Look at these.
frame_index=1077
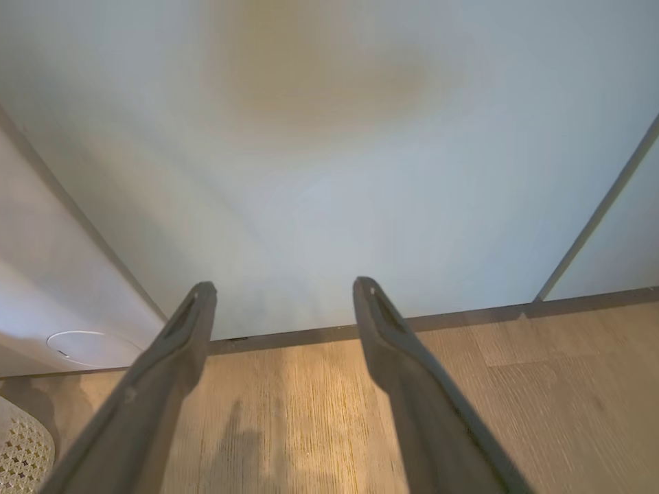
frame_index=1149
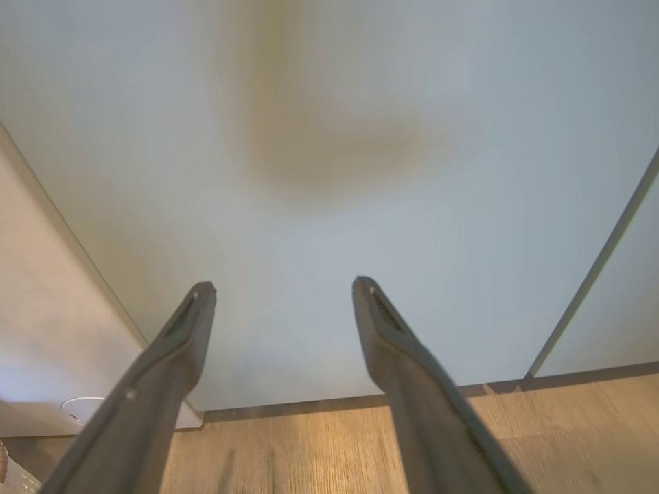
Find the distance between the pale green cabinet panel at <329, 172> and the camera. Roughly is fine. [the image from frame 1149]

about 9 inches

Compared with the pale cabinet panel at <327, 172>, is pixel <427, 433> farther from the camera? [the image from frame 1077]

no

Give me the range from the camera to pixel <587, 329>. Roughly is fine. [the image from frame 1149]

about 15 inches

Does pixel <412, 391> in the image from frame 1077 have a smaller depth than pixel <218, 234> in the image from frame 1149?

yes

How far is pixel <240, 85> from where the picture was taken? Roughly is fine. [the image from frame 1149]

about 7 inches

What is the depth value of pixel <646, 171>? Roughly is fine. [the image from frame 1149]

about 10 inches

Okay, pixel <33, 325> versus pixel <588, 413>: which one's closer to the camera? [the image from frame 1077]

pixel <33, 325>

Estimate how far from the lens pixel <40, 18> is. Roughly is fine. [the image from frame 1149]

about 5 inches

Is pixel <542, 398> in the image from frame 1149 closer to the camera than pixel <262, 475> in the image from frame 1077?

no

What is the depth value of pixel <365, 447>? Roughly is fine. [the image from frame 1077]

about 16 inches

